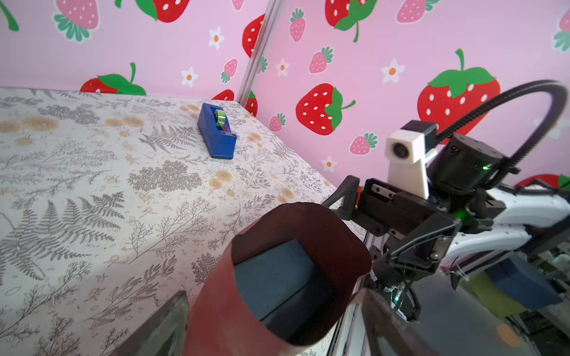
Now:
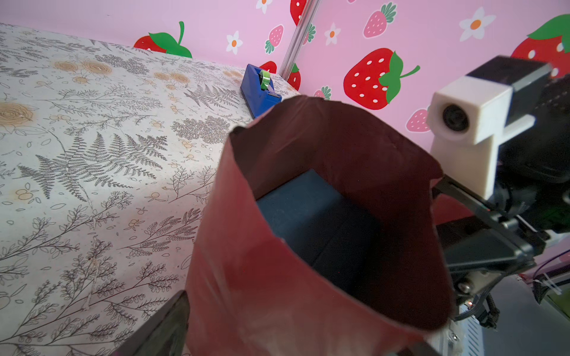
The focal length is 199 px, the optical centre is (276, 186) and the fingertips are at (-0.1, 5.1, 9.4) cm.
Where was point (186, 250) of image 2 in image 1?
[148, 309]
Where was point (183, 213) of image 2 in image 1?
[144, 272]
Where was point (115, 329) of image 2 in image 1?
out of view
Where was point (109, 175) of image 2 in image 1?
[65, 246]
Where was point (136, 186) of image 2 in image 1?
[94, 252]
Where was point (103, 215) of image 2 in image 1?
[61, 291]
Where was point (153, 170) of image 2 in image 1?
[111, 232]
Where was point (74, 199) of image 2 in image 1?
[29, 279]
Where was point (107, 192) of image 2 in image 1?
[64, 265]
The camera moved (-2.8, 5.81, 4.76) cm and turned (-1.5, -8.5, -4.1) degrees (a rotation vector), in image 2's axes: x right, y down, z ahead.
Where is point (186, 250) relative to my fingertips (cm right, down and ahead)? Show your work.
Same point in image 1: (148, 309)
Lens distortion: small, but non-square pixels can throw off triangulation
Depth by eye: about 22.4 cm
Right of the camera: about -10.1 cm
Down from the camera: about 6.7 cm
From the fingertips = (right, down, depth) - fingertips = (-10.1, 6.7, 22.4) - (-0.1, 5.1, 9.4) = (-10.0, 1.6, 13.0) cm
Between the fingers? no
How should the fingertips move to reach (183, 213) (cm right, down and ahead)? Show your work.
Same point in image 1: (144, 272)
Lens distortion: small, but non-square pixels can throw off triangulation
Depth by eye: about 25.1 cm
Right of the camera: about -11.7 cm
Down from the camera: about 3.1 cm
From the fingertips = (right, down, depth) - fingertips = (-11.7, 3.1, 25.1) - (-0.1, 5.1, 9.4) = (-11.6, -2.0, 15.7) cm
Between the fingers? no
